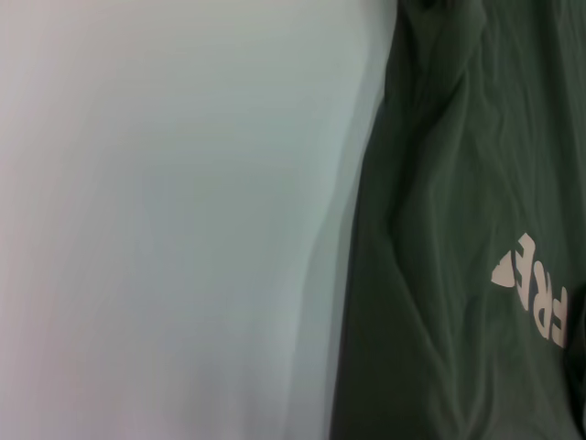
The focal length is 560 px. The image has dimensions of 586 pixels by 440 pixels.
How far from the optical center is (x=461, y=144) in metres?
0.293

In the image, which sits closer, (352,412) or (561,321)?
(352,412)

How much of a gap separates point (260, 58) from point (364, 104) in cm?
6.4

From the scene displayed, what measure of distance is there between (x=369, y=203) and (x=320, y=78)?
5.4 centimetres

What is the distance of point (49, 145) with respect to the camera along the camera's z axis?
0.446ft

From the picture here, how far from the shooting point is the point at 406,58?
10.46 inches

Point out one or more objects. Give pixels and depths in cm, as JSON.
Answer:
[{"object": "shirt", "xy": [458, 229], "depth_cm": 28.7}]

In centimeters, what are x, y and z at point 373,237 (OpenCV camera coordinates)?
(3.5, 0.6, 22.4)

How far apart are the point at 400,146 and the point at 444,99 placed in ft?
0.115

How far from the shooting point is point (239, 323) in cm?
17.5

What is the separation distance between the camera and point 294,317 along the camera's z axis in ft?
0.638

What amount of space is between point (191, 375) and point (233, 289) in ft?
0.096

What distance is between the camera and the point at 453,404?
0.666 ft

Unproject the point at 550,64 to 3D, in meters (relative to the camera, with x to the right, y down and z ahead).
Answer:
(0.208, -0.125, 0.444)

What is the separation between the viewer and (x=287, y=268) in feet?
0.638

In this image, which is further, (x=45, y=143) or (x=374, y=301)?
(x=374, y=301)

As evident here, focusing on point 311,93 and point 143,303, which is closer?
point 143,303

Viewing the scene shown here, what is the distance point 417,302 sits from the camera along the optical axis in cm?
21.2
